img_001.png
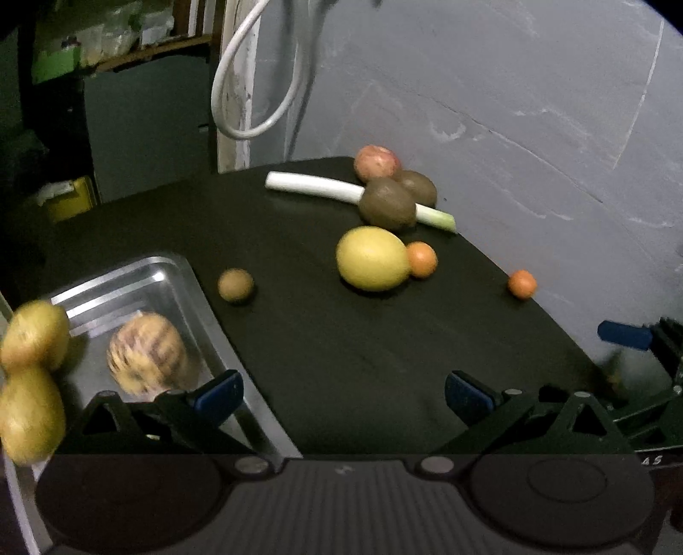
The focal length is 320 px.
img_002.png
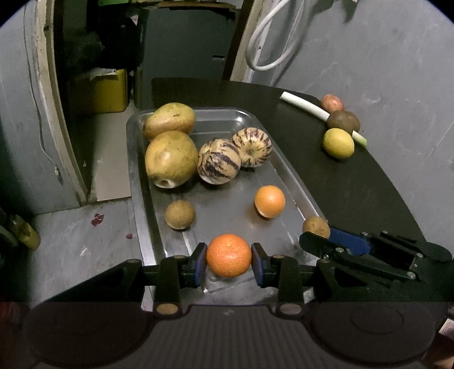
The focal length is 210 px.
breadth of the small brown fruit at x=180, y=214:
2.7 cm
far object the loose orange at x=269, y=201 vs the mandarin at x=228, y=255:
the loose orange
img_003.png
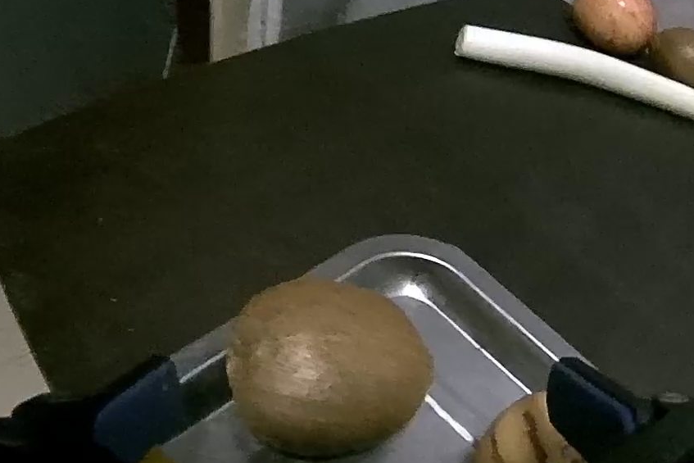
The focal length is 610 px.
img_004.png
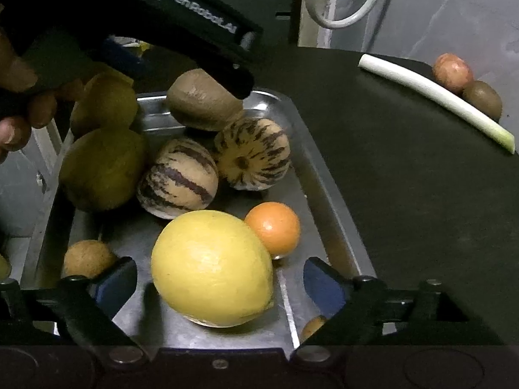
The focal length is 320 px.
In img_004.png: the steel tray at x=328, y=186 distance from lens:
21.3 cm
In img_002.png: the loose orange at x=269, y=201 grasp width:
3.4 cm
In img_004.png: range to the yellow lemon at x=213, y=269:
12.8 cm
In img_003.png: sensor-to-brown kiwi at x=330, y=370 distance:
17.2 cm
